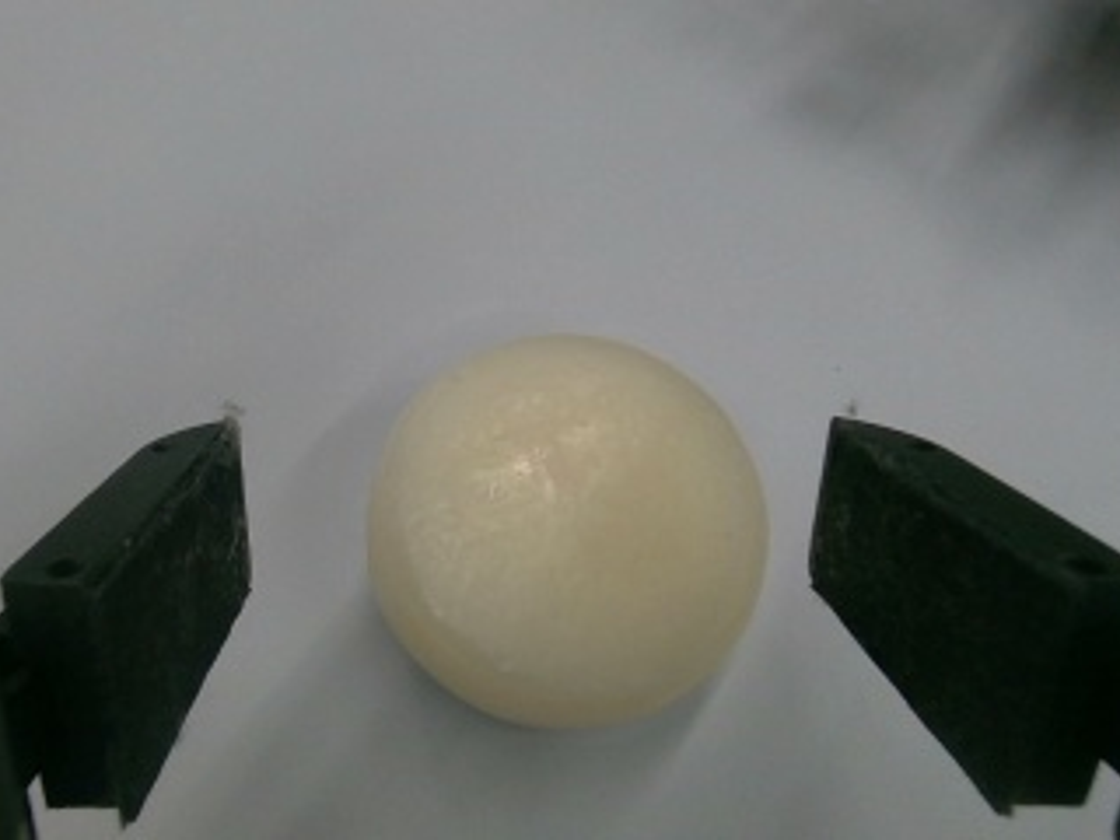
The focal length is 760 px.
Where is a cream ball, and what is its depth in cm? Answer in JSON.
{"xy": [568, 530], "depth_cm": 11.8}
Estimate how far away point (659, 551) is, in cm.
11.7
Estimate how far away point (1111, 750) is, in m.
0.065
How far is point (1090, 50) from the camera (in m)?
0.225
